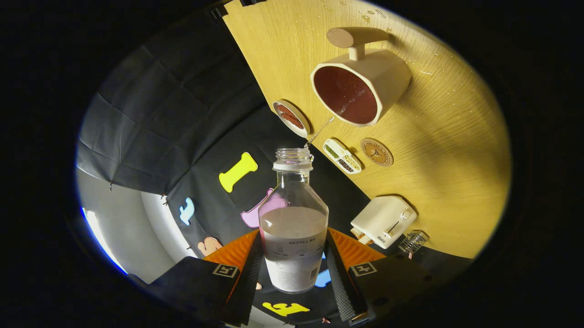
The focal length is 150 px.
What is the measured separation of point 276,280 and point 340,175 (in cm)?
68.6

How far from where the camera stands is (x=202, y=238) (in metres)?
0.857

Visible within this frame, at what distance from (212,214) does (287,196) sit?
3.271ft

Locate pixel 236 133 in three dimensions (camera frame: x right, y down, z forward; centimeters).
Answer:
(-42.8, -30.1, 97.3)

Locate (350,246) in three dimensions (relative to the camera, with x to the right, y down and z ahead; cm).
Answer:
(4.4, 7.2, 10.3)

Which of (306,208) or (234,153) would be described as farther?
(234,153)

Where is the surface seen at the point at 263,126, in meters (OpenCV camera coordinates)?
(-0.217, -0.327, 0.931)

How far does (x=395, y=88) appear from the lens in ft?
0.279

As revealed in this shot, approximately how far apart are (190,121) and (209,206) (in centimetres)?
67.8

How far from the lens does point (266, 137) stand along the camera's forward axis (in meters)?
0.902

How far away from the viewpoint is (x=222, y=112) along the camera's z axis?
87.6 cm

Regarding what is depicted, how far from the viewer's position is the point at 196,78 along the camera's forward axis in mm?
546

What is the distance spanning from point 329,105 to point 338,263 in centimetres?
16.2

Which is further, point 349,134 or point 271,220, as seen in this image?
point 349,134

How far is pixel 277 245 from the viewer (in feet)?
0.340

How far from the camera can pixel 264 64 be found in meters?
0.356

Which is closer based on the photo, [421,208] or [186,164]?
[421,208]

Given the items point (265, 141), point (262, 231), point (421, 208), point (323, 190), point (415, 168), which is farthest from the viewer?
point (265, 141)

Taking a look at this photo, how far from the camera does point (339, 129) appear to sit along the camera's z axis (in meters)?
0.389

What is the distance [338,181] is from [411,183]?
18.95 inches

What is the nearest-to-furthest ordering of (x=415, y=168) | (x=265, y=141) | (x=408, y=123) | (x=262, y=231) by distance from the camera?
(x=262, y=231), (x=408, y=123), (x=415, y=168), (x=265, y=141)

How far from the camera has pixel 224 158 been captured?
939 mm

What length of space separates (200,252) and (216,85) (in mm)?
1415
